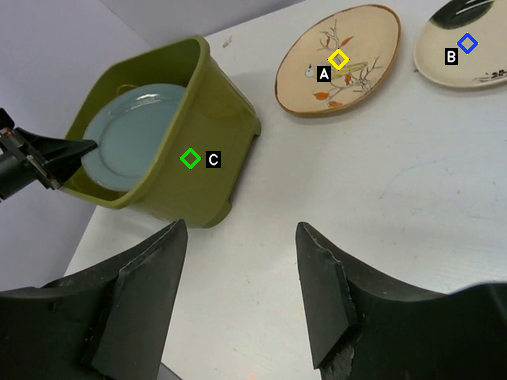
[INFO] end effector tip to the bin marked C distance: 28.8 centimeters
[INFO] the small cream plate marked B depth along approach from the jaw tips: 29.4 centimeters
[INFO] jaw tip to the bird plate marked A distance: 42.0 centimeters
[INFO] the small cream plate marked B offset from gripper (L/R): Right by 26.2 centimeters
